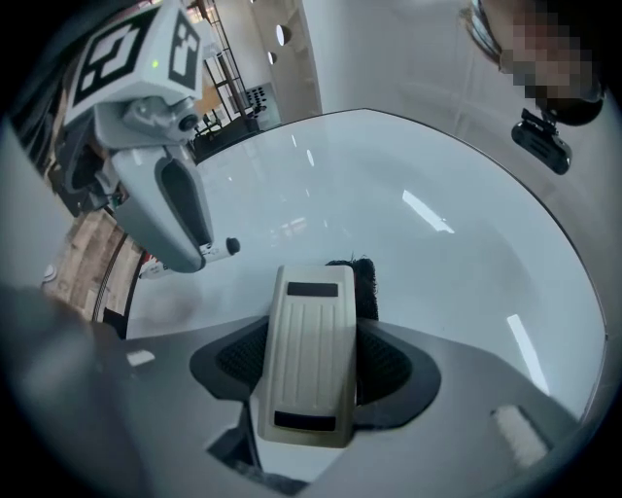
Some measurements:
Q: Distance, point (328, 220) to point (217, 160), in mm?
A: 520 millimeters
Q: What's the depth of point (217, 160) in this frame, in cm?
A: 42.3 centimeters
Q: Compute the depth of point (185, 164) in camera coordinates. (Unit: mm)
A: 94 millimeters
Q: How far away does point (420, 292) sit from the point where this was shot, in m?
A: 0.101 meters
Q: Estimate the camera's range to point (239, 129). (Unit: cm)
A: 160.8 centimeters
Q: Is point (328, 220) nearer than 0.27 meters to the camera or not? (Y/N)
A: Y
